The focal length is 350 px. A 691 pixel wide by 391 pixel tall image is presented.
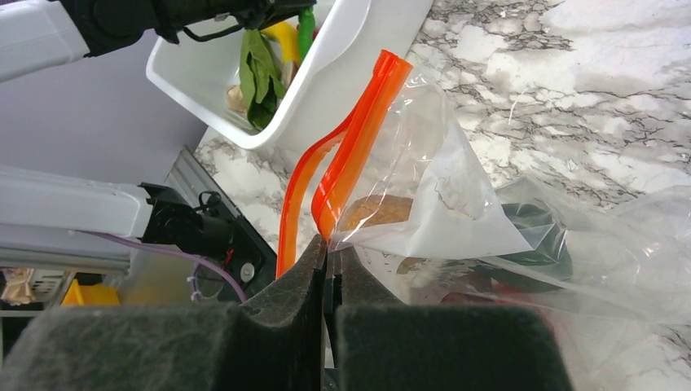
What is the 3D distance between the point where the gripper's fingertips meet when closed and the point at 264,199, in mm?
423

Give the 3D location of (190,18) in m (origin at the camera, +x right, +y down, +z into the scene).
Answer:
(-0.180, -0.205, 0.398)

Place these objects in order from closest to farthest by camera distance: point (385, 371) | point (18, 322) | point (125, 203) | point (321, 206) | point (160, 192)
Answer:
point (385, 371), point (321, 206), point (125, 203), point (160, 192), point (18, 322)

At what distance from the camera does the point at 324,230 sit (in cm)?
12.6

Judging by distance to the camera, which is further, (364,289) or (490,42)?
(490,42)

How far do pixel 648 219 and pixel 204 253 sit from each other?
521mm

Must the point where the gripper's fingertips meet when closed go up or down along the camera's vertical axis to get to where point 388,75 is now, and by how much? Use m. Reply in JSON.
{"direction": "up", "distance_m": 0.065}

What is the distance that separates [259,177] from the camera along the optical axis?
0.574 metres

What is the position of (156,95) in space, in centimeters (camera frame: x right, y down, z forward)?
(-37.0, -19.7, 67.4)

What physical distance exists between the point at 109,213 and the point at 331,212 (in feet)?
1.343

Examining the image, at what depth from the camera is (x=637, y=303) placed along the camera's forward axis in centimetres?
25.6

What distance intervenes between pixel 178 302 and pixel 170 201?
0.247 metres

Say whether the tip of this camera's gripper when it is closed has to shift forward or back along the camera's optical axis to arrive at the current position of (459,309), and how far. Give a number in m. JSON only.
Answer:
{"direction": "back", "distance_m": 0.115}

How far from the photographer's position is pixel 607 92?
0.308 metres

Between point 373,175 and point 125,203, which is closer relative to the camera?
point 373,175

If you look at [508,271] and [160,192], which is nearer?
[508,271]

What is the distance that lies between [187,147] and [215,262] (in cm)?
30.7

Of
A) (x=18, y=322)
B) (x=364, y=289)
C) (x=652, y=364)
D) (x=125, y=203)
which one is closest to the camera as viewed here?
(x=364, y=289)

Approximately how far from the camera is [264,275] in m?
0.505

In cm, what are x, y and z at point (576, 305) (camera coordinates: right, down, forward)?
(17.9, 8.4, 27.5)

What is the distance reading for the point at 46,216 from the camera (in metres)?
0.379

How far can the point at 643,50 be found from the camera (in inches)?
11.79

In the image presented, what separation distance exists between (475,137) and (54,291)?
2.549 meters

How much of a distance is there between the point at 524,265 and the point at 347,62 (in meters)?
0.253

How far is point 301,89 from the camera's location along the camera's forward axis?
33.3 cm

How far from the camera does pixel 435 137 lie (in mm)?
140

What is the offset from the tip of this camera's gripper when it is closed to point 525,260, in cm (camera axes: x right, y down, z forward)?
(13.9, 2.8, 11.2)
